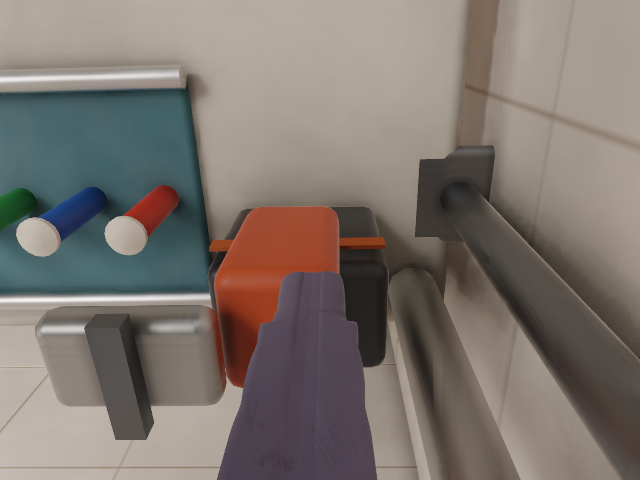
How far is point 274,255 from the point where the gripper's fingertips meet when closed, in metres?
0.062

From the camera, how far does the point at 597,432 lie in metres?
0.184

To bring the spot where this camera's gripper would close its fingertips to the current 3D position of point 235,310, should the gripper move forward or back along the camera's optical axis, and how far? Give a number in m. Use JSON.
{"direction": "forward", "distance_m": 0.047}

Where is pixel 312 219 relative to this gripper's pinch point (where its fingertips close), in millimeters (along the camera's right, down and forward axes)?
(-2, -31, 100)

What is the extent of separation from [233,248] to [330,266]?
0.054m

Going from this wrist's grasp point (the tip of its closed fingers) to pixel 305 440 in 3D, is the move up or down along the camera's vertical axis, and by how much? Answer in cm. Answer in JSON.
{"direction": "down", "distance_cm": 1.9}

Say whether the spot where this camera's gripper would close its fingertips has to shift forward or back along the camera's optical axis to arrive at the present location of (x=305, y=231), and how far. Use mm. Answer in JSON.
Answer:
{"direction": "forward", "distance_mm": 84}

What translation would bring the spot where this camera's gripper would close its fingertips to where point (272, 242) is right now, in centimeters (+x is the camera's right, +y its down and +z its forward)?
(-2.2, -1.8, 7.1)

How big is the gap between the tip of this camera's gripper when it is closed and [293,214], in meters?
0.115

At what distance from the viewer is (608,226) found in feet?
0.830

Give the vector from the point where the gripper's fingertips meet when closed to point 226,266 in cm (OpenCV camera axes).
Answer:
(-4.2, -0.7, 4.9)

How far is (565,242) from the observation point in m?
0.300

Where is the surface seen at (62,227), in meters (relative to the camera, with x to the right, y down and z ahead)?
(-0.209, -0.010, 0.369)

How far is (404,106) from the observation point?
411 millimetres

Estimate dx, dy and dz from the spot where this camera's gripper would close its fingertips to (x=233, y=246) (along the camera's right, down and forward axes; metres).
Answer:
(-0.043, -0.016, 0.071)

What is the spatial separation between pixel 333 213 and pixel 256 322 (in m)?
0.096

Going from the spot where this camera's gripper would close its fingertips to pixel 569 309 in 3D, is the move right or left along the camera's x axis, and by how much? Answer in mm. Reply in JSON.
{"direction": "right", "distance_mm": 130}

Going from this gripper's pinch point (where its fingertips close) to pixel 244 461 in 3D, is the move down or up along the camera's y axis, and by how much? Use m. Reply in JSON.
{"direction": "down", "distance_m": 0.020}

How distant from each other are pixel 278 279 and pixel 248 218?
7.7cm

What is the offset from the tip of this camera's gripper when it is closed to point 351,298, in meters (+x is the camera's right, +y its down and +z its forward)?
(0.026, 0.024, 0.167)
